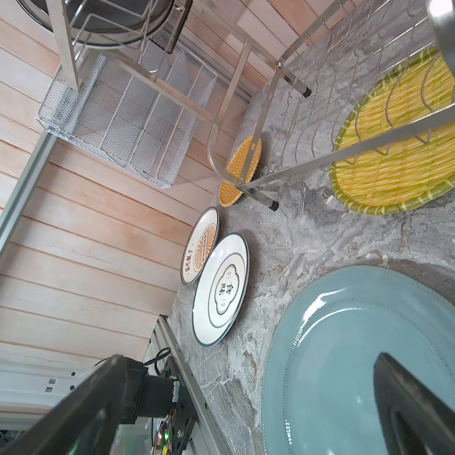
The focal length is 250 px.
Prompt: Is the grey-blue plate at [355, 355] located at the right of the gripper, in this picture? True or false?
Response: true

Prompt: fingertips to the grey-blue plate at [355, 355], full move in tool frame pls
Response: right 99 millimeters, down 115 millimeters, forward 92 millimeters

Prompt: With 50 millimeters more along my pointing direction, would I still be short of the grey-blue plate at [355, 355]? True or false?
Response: true

